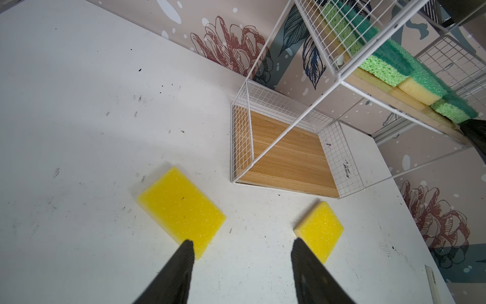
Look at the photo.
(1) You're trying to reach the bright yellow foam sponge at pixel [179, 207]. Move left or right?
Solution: The bright yellow foam sponge at pixel [179, 207]? left.
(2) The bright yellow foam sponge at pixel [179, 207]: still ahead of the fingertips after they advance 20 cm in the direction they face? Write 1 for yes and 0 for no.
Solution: 0
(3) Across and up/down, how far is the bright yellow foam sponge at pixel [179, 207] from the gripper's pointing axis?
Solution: It's 8.8 cm left and 9.4 cm down in the gripper's frame.
